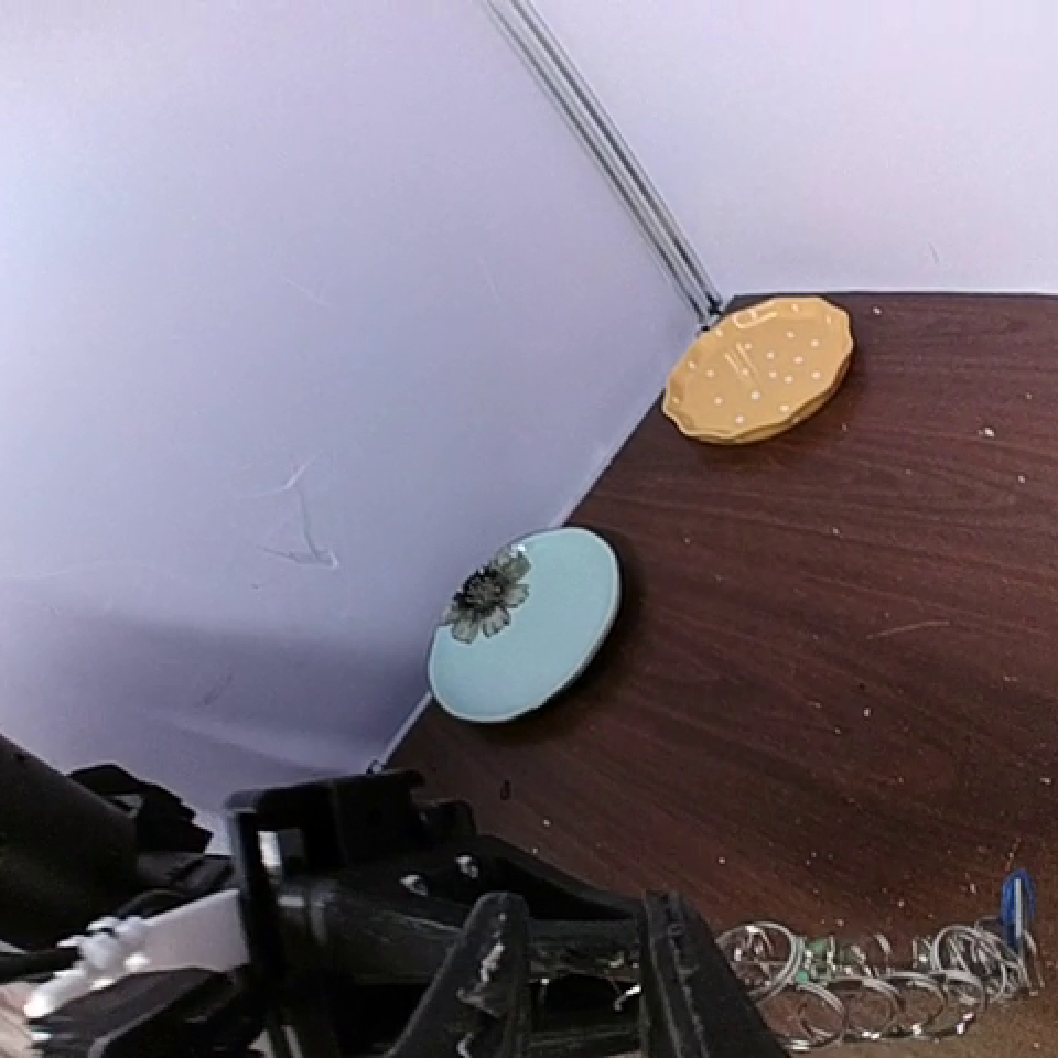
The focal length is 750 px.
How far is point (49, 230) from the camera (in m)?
0.457
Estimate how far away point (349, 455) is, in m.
0.654
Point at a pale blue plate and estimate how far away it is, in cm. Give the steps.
Location: (538, 611)
Opposite edges: (437, 697), (614, 554)
Size in pixels = √((614 - 437)² + (697 - 554)²) = 228 px
True size ≈ 19.5 cm
Distance from the camera = focal length · true size / size in pixels = 750 · 19.5 / 228 = 64.1 cm
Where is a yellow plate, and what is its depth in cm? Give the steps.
Location: (772, 362)
Opposite edges: (668, 417), (850, 326)
Size in pixels = √((850 - 668)² + (417 - 326)²) = 203 px
True size ≈ 19.3 cm
Distance from the camera = focal length · true size / size in pixels = 750 · 19.3 / 203 = 71.3 cm
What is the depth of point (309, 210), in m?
0.589
